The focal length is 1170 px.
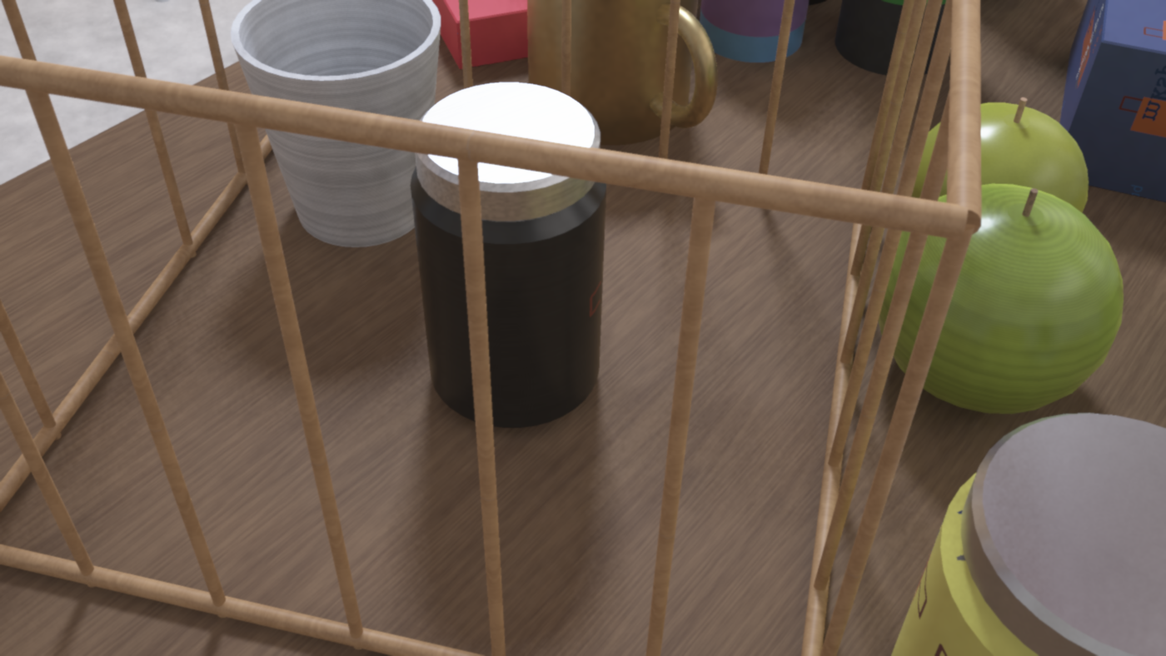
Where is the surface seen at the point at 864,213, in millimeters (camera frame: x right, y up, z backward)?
(49, 20, -204)

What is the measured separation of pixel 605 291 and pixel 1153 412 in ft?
0.703

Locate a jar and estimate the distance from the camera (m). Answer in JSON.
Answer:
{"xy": [520, 260], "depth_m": 0.364}

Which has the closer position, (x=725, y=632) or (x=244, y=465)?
(x=725, y=632)

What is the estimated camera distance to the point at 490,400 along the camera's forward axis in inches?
10.51

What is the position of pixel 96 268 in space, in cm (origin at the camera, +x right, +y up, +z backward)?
(-11.1, 1.4, -26.6)

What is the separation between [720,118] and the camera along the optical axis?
1.878 ft

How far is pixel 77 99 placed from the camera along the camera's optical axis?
1671mm

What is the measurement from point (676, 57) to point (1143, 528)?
1.073 ft

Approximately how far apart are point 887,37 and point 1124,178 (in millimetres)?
136

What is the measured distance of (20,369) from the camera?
39.3 cm

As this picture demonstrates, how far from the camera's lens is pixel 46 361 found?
446 mm

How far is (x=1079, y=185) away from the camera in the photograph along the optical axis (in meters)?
0.456

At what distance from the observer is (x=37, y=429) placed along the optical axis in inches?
16.61

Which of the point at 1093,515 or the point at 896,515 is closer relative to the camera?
the point at 1093,515

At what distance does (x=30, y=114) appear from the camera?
164.2 centimetres

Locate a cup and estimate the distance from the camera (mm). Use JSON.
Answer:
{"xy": [340, 43], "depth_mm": 498}

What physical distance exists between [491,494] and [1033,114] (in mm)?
296

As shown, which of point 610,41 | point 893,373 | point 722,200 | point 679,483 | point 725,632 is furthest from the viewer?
point 610,41
